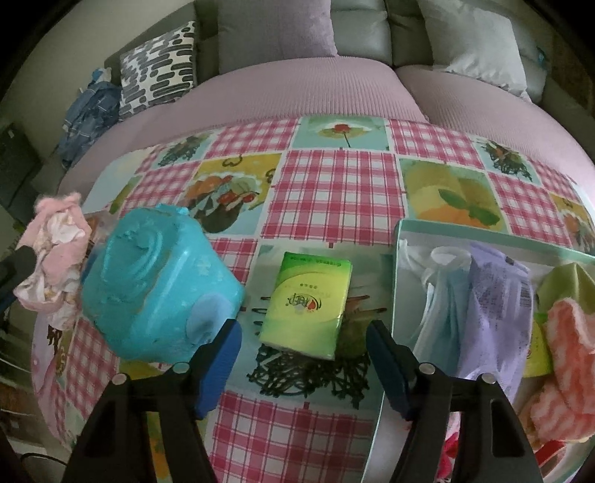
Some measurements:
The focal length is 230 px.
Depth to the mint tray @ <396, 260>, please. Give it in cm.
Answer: Approx. 13.1 centimetres.
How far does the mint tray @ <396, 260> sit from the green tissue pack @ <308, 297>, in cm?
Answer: Approx. 5.8 centimetres.
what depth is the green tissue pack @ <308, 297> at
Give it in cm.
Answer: Approx. 13.7 centimetres.
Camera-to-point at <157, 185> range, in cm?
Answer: Approx. 26.5 centimetres.
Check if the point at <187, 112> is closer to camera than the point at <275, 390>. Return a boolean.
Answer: False
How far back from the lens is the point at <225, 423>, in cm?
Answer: Approx. 12.5 centimetres.
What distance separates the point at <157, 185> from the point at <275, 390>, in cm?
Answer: Approx. 29.9 centimetres.
